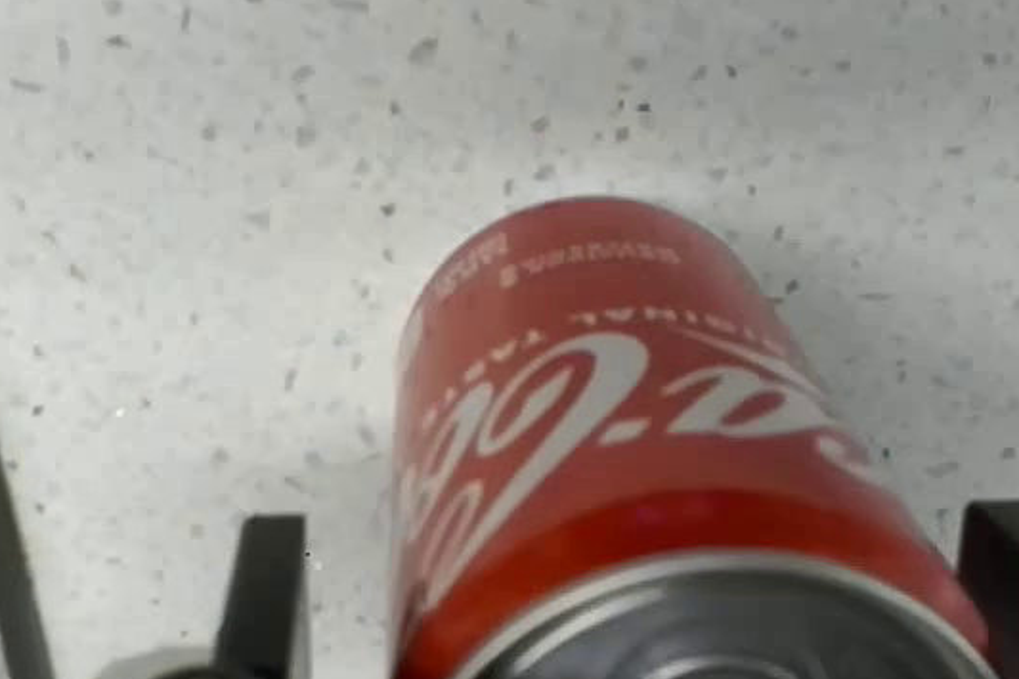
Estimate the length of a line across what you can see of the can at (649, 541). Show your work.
True size ≈ 5.1 cm
Opposite edges: (397, 557), (916, 526)
Size in pixels = √((916 - 397)² + (557 - 526)²) = 520 px
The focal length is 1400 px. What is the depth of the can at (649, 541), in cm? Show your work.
Distance = focal length · true size / size in pixels = 1400 · 5.1 / 520 = 13.7 cm
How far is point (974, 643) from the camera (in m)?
0.125
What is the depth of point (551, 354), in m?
0.159
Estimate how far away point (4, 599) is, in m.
0.246
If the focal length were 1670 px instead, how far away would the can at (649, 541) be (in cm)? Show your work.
Distance = focal length · true size / size in pixels = 1670 · 5.1 / 520 = 16.4 cm
